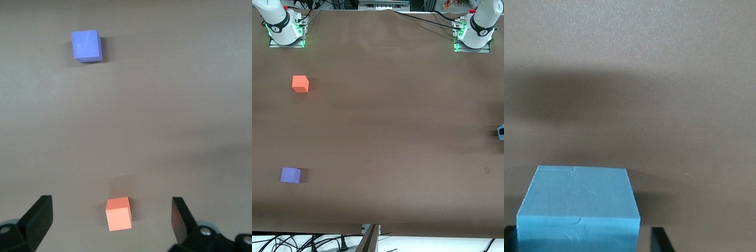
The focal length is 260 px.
Input: Need depth of the blue block seen at <577, 241> from the camera. Use cm. Reply in plain English.
Output: Looking through the camera, the blue block seen at <577, 241> is about 12.6 cm away.
